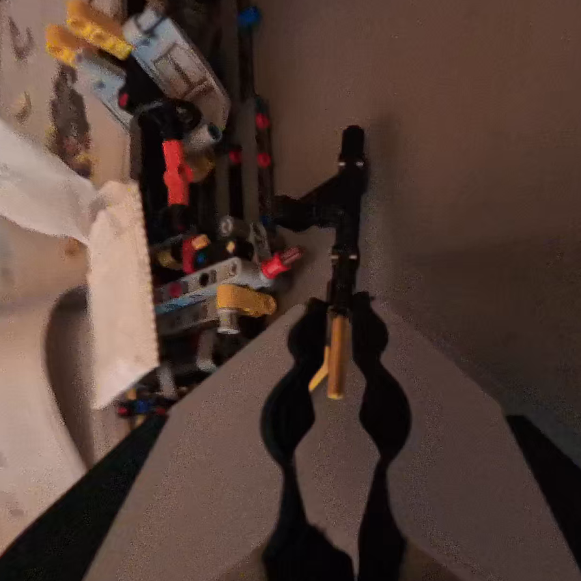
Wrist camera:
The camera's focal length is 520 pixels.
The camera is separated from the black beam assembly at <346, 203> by 166 mm.
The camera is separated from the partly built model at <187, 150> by 214 mm.
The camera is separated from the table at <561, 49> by 143 mm.
